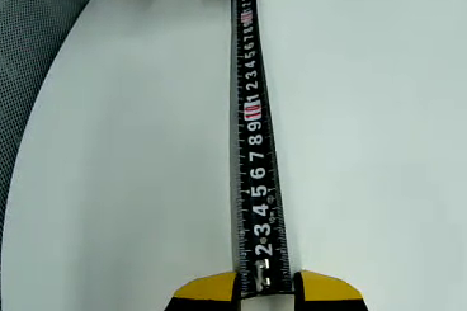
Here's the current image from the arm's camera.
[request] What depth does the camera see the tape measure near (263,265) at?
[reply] 4 in.
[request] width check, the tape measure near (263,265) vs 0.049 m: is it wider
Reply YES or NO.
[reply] NO.
